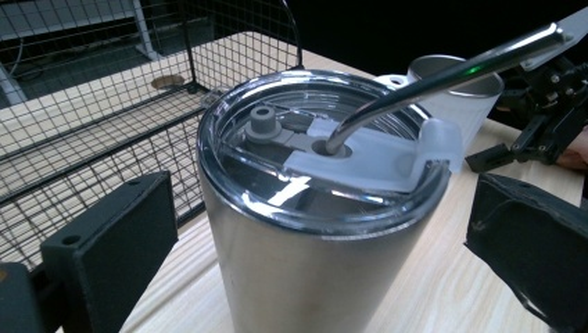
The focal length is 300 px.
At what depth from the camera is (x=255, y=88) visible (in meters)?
0.14

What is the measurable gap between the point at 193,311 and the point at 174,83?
0.35 m

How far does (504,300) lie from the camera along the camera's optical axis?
0.23 metres

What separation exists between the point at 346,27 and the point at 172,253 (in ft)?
2.94

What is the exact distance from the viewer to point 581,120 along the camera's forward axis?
0.957 feet

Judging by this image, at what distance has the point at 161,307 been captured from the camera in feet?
0.71

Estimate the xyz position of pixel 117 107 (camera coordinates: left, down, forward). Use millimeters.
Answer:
(237, -79, 401)

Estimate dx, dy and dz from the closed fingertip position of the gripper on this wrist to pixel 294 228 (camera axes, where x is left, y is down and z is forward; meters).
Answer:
(0.009, 0.010, -0.030)

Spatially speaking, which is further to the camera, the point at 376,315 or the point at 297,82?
the point at 376,315

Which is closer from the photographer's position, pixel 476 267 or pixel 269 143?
pixel 269 143

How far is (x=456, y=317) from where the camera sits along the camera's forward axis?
0.726 ft

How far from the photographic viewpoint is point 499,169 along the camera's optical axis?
13.58 inches

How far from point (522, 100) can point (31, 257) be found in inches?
19.72

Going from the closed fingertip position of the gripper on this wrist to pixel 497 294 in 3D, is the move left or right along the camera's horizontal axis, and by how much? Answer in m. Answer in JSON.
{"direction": "right", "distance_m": 0.150}

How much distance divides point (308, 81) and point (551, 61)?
288 mm

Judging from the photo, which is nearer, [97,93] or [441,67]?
[441,67]

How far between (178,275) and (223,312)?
0.159ft

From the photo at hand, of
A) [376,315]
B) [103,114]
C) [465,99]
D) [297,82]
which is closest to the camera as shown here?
[297,82]

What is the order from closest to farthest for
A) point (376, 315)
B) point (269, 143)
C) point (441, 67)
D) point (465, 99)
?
point (269, 143), point (376, 315), point (465, 99), point (441, 67)

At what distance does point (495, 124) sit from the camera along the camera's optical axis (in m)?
0.41

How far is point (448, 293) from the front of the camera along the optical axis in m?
0.23

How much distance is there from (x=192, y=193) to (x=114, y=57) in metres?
1.95

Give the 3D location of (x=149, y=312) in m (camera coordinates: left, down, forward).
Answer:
(0.104, 0.105, 0.214)

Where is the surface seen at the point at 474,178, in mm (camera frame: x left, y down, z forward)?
(-200, 13, 332)

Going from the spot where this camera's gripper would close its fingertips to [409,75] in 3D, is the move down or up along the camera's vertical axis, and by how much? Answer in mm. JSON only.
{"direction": "up", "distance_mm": 96}

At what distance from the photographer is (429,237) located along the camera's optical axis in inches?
10.66

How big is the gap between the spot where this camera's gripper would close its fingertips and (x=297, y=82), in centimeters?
5.4
